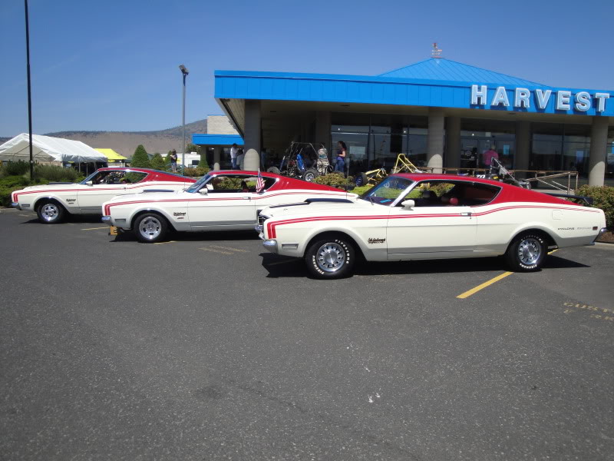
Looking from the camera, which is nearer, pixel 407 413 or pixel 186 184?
pixel 407 413

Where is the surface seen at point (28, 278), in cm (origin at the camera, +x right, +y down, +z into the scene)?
(-385, 66, 709)

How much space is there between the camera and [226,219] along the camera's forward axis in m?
10.6

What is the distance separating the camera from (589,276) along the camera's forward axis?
769 cm

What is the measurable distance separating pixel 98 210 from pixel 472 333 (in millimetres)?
11125

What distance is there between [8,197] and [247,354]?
57.5 feet

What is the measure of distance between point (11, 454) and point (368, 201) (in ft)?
19.3

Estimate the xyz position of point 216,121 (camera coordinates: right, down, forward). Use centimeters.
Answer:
(-1102, -1328, 6288)

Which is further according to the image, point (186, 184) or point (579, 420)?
point (186, 184)

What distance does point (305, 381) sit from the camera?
3.90 m

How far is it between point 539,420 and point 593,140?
78.5 feet

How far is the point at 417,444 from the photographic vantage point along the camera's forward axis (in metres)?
3.07

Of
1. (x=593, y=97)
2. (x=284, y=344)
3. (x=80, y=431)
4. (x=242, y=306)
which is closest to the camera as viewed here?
(x=80, y=431)

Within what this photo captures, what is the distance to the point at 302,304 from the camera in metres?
6.02

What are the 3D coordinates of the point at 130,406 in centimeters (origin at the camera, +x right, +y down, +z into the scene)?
(-119, 119, 346)

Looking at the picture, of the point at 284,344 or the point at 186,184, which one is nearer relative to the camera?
the point at 284,344

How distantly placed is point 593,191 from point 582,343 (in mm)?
8553

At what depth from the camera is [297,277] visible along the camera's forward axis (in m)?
7.40

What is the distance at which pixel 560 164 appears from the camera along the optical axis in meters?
28.4

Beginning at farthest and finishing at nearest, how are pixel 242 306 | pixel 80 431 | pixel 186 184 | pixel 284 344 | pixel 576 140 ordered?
pixel 576 140 → pixel 186 184 → pixel 242 306 → pixel 284 344 → pixel 80 431

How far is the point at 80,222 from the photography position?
557 inches

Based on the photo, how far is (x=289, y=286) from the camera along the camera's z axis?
22.6ft

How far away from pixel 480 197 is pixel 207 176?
5659mm
